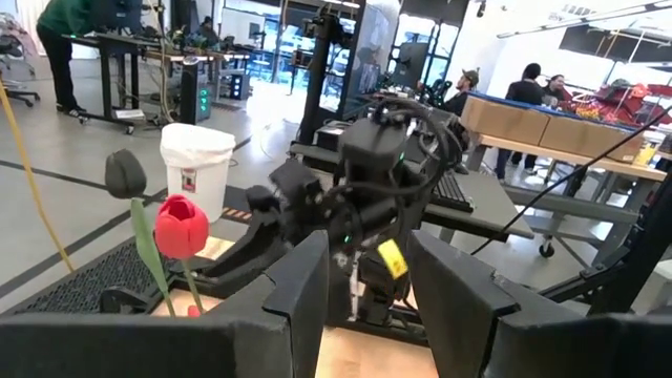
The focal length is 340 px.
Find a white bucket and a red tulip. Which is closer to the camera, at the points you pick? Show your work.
White bucket: at (196, 147), depth ≈ 209.2 cm
Red tulip: at (179, 206), depth ≈ 26.5 cm
Depths: 26.5 < 209.2
Closer: red tulip
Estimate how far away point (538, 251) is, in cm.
276.8
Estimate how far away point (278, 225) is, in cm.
34.0
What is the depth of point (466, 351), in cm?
7.2
